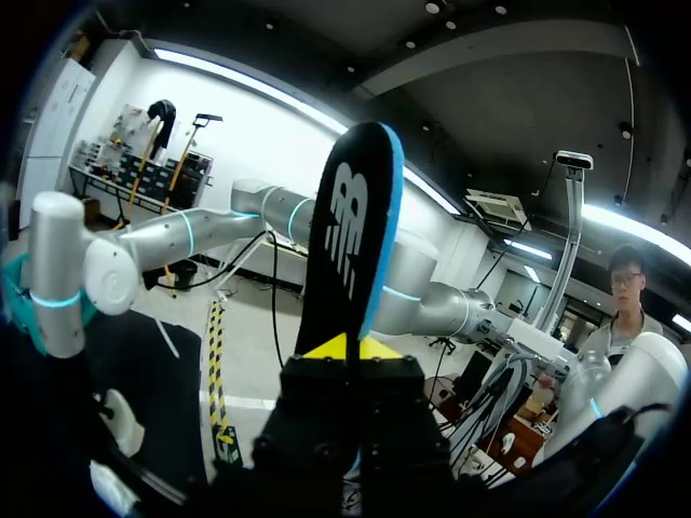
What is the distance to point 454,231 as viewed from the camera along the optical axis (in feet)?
15.608

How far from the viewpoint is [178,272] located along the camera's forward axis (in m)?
1.892

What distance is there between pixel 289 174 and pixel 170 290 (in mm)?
2171

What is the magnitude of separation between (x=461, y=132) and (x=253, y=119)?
3200 millimetres

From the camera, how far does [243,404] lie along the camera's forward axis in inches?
44.74

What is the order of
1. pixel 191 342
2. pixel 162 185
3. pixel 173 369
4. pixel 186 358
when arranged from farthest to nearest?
pixel 162 185 > pixel 191 342 > pixel 186 358 > pixel 173 369

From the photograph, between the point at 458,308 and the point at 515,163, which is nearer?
the point at 458,308

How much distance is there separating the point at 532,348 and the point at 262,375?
1.767m

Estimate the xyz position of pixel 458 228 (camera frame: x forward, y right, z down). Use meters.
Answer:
(4.711, 2.432, -0.582)

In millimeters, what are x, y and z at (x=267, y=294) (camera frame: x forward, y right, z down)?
(2992, -1160, 558)

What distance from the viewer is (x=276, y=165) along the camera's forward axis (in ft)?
9.367

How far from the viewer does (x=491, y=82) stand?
1673 millimetres

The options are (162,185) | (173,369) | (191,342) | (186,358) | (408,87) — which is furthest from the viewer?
(408,87)

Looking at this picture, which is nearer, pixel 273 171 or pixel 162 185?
pixel 162 185

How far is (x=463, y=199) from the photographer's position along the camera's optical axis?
4.052 metres

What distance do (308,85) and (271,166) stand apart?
1.249 m

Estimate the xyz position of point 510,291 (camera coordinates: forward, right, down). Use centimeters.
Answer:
(585.4, 506.0, 120.2)

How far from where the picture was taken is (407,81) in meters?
1.906

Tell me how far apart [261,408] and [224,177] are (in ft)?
8.857

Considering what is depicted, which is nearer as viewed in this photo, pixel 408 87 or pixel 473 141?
pixel 408 87

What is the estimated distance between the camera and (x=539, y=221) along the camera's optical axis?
11.253 ft

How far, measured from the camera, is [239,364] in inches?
58.79

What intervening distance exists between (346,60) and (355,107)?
0.750m
